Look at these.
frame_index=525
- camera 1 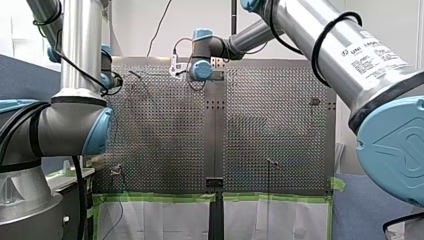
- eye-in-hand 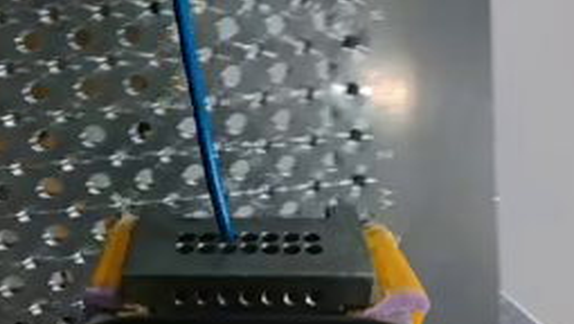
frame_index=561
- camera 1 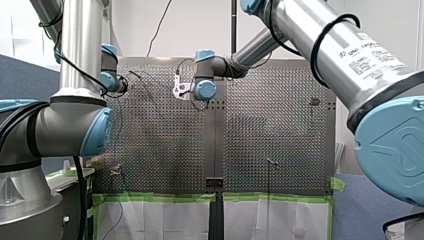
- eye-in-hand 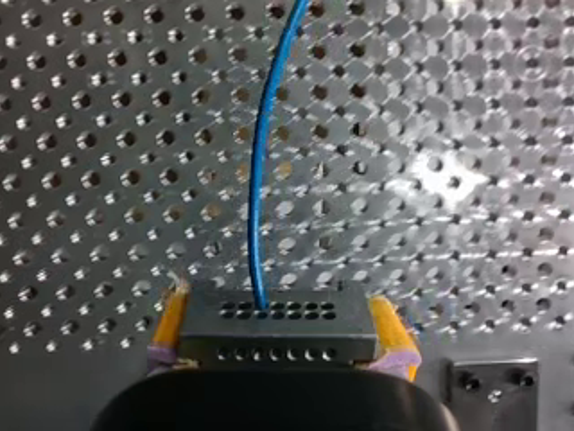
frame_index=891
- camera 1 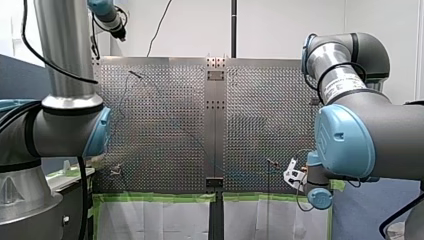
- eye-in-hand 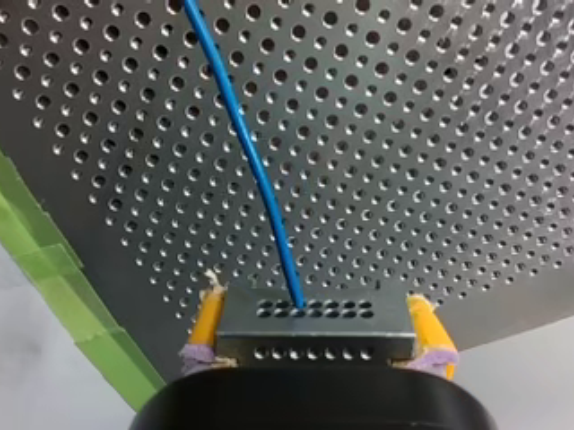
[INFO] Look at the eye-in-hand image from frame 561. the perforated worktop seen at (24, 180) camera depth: 28 centimeters.
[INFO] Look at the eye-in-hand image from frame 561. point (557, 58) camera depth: 28 centimeters.
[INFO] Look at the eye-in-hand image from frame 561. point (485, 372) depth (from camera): 30 centimeters.
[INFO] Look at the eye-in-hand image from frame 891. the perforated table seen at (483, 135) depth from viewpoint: 37 centimeters.
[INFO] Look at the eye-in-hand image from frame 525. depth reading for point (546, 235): 33 centimeters.
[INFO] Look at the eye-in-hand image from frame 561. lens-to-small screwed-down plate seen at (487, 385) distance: 30 centimeters.
